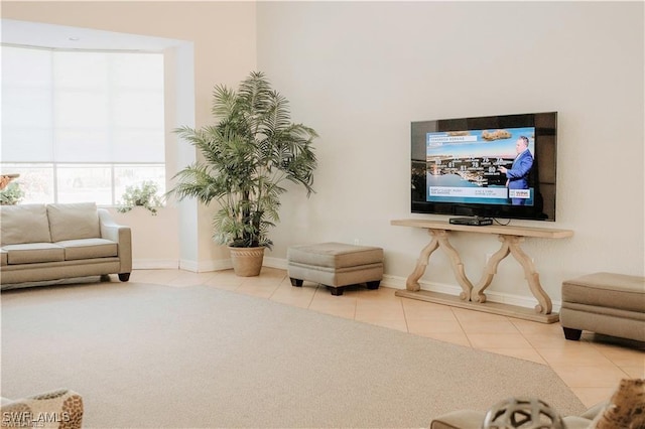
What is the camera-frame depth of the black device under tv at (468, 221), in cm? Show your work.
Edge pixels: (448, 221), (493, 221)
Physical span across the view ≈ 38.1 cm
Span in the image = 493 - 448 = 45 px
Focal length ≈ 670 px
Depth = focal length × physical span / span in the image = 670 × 38.1 / 45 = 567.3 cm
